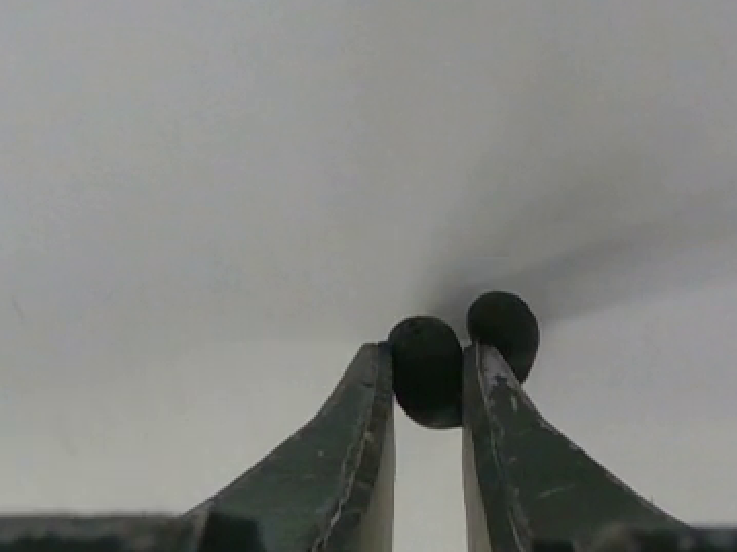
The spot at pixel (11,288) is at a depth of 0.160m.
The spot at pixel (60,46) is at a depth of 0.152m.
The spot at pixel (356,520) is at a depth of 0.077m.
The spot at pixel (23,464) is at a depth of 0.166m.
